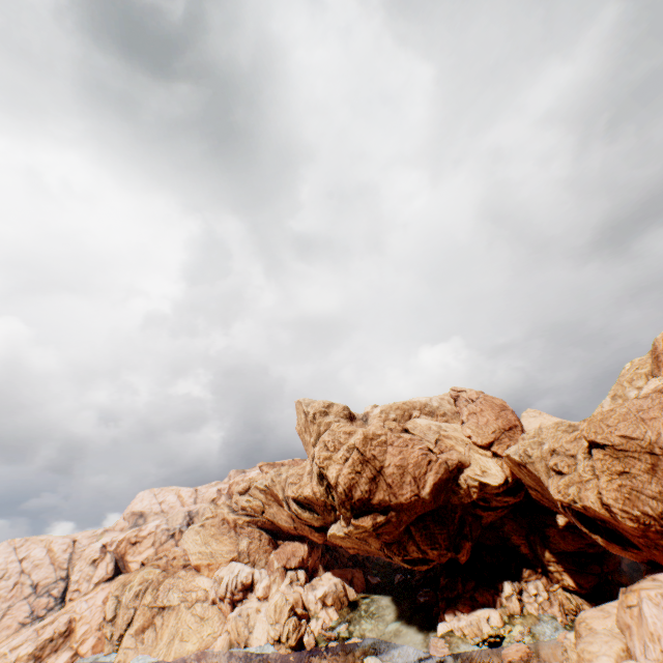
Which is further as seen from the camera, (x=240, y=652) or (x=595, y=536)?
(x=240, y=652)

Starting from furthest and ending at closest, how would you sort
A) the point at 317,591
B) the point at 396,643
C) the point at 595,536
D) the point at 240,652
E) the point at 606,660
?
the point at 317,591, the point at 240,652, the point at 396,643, the point at 595,536, the point at 606,660

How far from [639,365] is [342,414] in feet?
158

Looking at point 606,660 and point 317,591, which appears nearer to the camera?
point 606,660

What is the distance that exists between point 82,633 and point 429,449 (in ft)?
306

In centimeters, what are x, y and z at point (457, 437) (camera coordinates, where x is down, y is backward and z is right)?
(2002, -6250, 2373)

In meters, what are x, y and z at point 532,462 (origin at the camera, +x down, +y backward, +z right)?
(18.39, -46.53, 28.28)

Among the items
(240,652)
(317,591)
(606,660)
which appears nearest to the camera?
(606,660)

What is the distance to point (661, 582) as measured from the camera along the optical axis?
29688 mm

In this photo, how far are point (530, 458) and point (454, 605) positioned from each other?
3213 cm

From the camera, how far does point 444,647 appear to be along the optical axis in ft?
169

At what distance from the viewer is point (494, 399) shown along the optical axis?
68188 millimetres

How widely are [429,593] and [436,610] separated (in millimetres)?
6248

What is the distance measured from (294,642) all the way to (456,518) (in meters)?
37.1

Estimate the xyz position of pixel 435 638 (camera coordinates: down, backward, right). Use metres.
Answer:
(49.69, -53.62, 16.84)

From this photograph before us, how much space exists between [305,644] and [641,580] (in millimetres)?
57170

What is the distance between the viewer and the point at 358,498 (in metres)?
53.1

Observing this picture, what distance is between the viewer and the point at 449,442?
61.8 m

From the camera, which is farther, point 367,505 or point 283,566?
point 283,566

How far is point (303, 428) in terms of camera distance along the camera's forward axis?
74625mm

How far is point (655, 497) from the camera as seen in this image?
30031mm

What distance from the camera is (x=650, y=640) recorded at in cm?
2542

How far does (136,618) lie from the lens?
243ft
